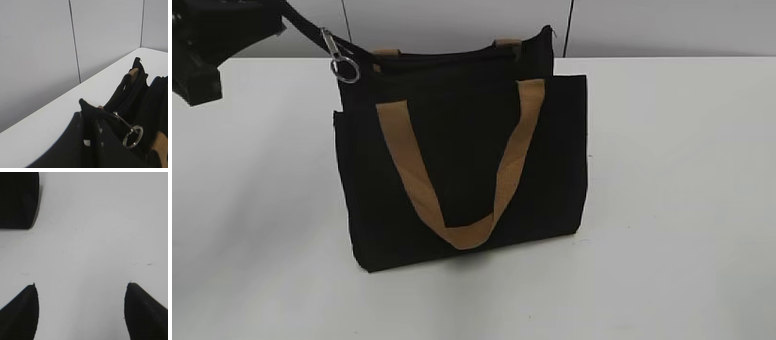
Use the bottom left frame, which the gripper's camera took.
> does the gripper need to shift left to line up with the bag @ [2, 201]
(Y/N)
Y.
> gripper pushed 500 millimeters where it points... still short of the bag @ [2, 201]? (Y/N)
N.
